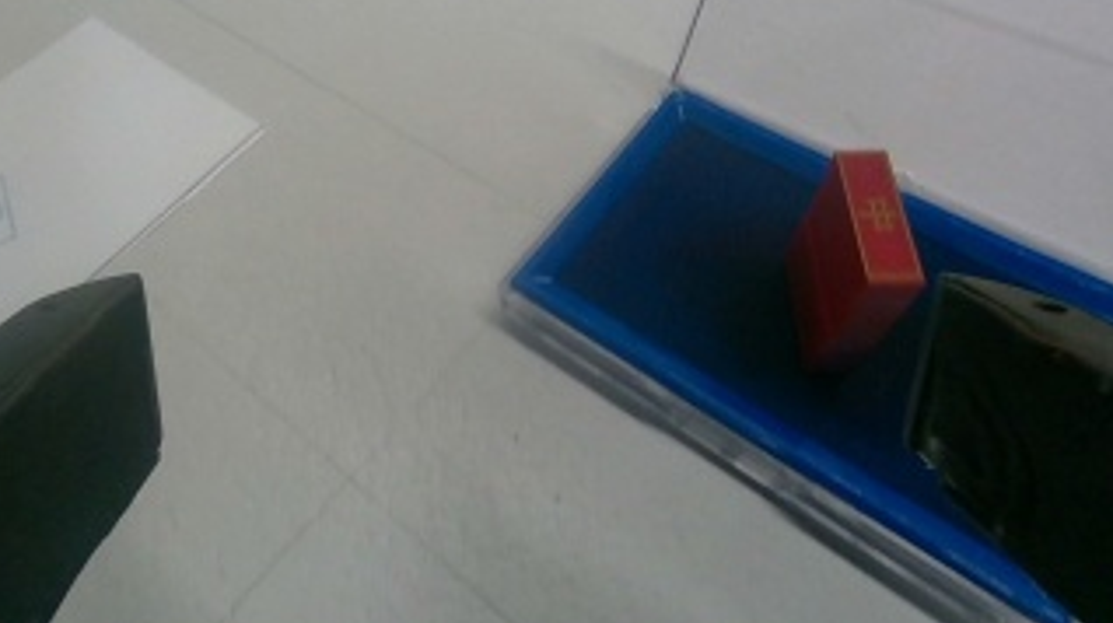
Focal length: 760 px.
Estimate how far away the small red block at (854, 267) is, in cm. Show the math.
True size ≈ 4.2 cm
Opposite edges: (838, 156), (867, 350)
Size in the image = sqrt((867 - 838)^2 + (350 - 156)^2) = 196 px
Distance = focal length * true size / size in the image = 760 * 4.2 / 196 = 16.3 cm
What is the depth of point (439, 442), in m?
0.193
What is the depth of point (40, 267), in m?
0.236
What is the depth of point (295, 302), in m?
0.219
